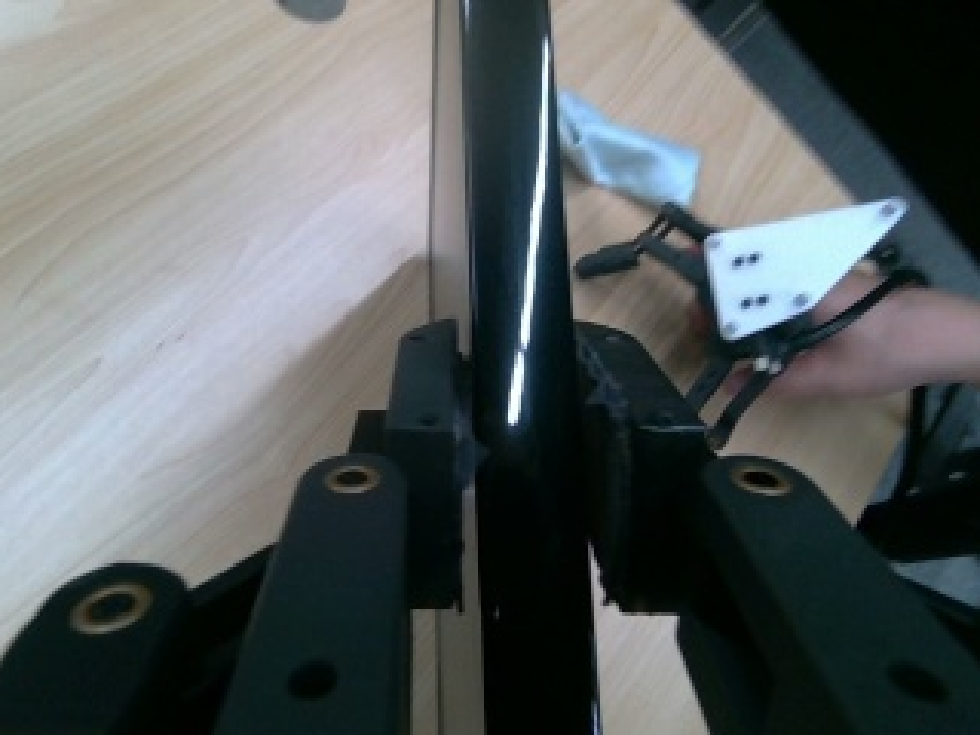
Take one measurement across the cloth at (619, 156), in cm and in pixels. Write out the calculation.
True size ≈ 3.9 cm
Endpoints: (606, 185), (632, 130)
Size in the image = √((632 - 606)² + (185 - 130)²) = 61 px
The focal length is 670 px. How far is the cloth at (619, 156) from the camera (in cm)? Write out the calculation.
Distance = focal length × true size / size in the image = 670 × 3.9 / 61 = 42.8 cm
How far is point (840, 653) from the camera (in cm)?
5.1
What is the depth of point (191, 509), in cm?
32.8
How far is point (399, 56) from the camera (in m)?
0.430
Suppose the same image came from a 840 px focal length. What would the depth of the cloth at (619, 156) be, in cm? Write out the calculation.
Distance = focal length × true size / size in the image = 840 × 3.9 / 61 = 53.7 cm
